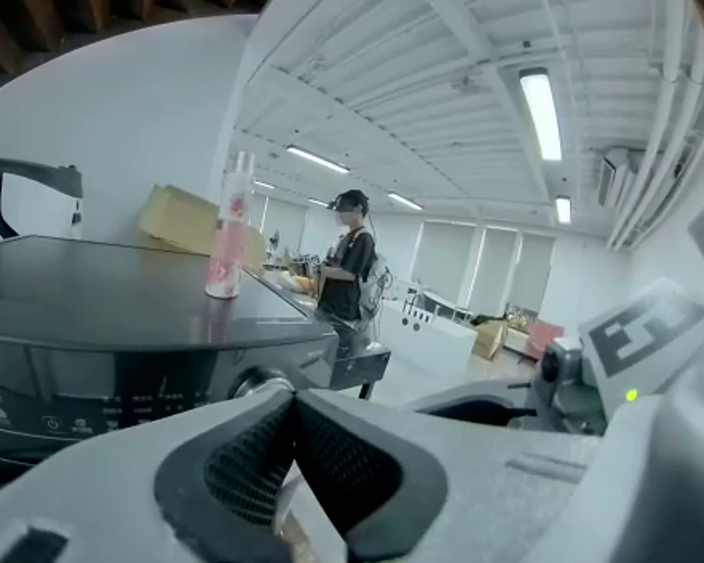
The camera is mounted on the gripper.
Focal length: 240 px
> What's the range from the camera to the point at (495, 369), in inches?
Estimated at 147.5 inches.
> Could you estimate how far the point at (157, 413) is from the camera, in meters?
Approximately 0.149 meters.
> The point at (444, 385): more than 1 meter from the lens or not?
yes
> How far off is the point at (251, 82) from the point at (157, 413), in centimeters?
I get 271.8 centimeters.
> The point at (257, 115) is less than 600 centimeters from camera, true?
yes
